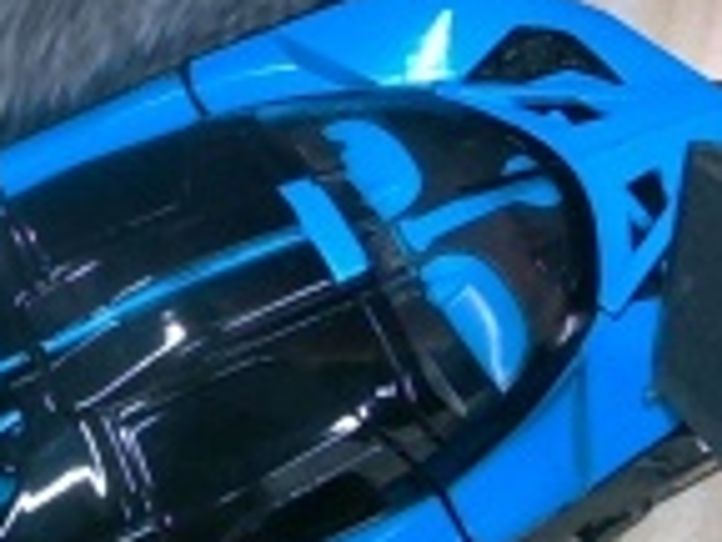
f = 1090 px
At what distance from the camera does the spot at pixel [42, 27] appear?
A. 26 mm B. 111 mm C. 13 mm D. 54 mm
B.
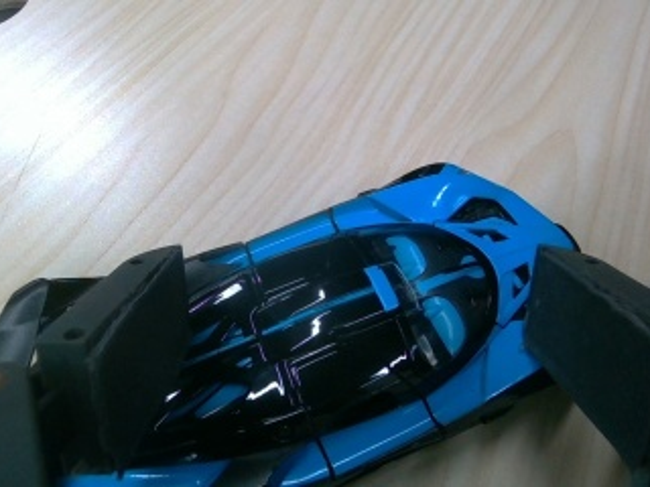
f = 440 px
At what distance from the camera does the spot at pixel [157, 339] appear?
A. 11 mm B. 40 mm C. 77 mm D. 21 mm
C.
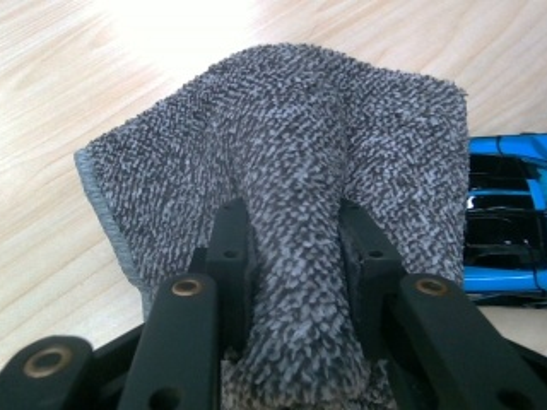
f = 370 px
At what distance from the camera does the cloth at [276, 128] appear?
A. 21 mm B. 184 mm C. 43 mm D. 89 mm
D.
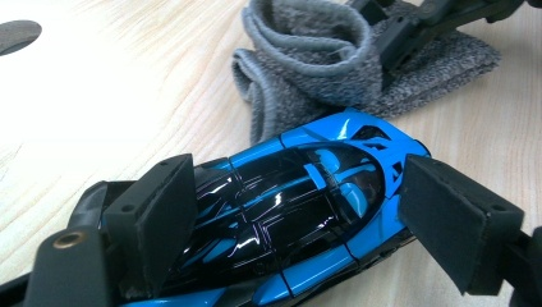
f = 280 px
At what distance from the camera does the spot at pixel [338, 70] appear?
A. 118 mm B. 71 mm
A.
